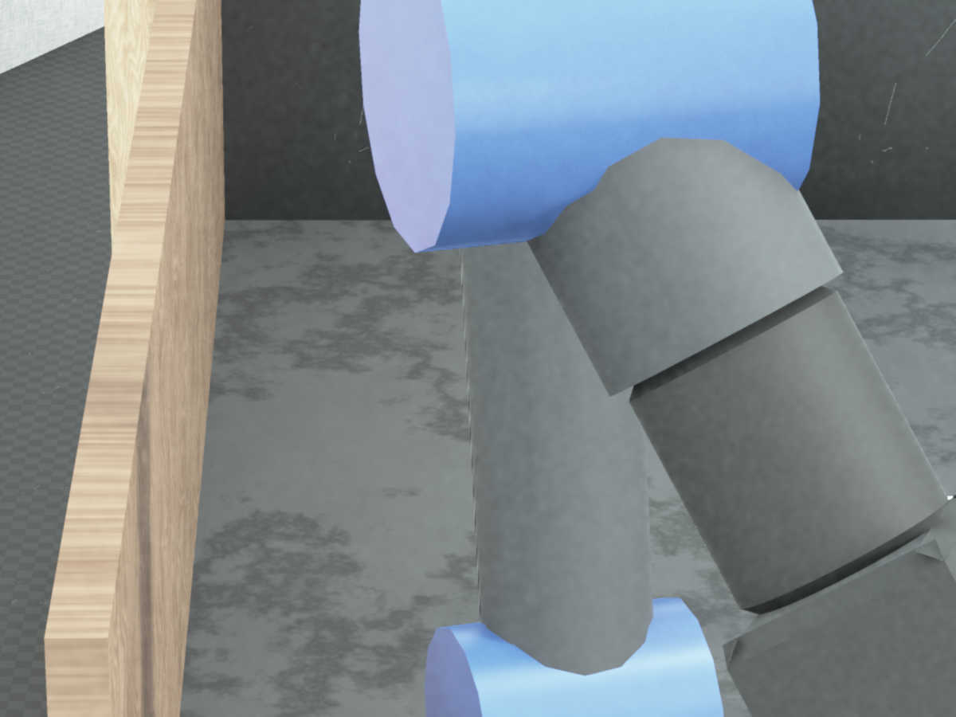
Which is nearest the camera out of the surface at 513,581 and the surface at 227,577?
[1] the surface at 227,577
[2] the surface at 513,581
[2] the surface at 513,581
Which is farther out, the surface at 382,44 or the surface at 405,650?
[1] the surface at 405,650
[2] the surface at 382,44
[1] the surface at 405,650
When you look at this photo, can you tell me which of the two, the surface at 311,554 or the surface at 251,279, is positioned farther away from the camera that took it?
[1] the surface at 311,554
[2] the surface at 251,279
[2] the surface at 251,279
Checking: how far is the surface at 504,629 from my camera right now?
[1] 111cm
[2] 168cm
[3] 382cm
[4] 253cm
[1] 111cm
